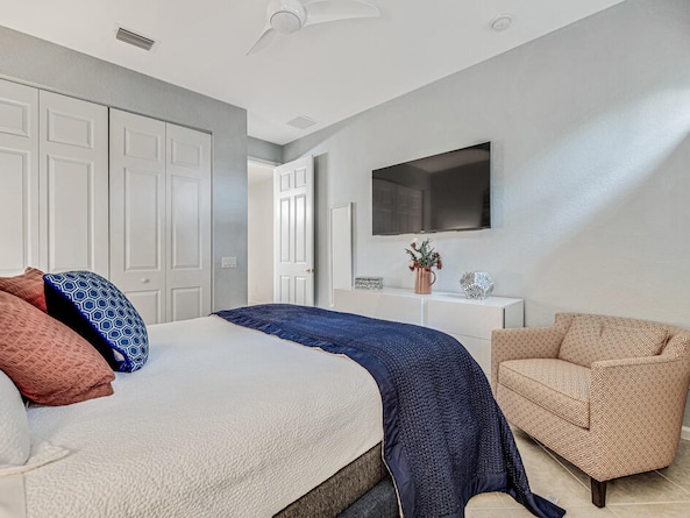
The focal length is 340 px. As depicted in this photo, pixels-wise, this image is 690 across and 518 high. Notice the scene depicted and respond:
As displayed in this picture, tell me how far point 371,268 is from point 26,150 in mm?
3231

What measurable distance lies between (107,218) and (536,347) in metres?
3.55

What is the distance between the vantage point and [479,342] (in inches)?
102

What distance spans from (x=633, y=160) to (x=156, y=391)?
2953mm

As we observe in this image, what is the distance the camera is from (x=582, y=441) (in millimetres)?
1621

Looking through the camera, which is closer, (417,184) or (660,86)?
(660,86)

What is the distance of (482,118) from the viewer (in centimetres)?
306

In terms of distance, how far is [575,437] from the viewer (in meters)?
1.65

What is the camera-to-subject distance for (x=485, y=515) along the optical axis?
1505 mm

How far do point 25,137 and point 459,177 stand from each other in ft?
11.6

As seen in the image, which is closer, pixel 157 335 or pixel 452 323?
pixel 157 335

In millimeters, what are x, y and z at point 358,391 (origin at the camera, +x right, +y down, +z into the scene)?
(43, 413, 1072)

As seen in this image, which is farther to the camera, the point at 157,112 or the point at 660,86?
the point at 157,112

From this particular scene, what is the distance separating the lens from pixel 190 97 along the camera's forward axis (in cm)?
351

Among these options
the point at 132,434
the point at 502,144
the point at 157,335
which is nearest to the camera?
the point at 132,434

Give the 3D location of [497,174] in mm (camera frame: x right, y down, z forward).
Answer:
(1297, -724, 2953)

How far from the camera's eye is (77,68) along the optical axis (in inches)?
112

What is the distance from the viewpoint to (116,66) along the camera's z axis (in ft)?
9.98

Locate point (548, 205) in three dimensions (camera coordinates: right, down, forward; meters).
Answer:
(1.55, -0.41, 2.66)

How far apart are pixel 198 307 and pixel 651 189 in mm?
3857

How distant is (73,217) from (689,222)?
14.4 ft

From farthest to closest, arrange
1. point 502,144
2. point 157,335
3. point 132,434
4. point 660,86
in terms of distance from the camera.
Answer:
point 502,144 → point 660,86 → point 157,335 → point 132,434

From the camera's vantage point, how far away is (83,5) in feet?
7.55
